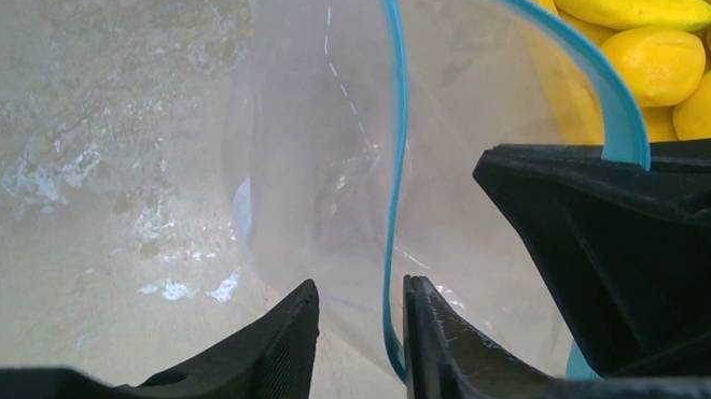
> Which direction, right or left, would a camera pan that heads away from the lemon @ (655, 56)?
left
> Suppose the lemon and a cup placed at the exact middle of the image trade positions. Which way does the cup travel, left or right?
right
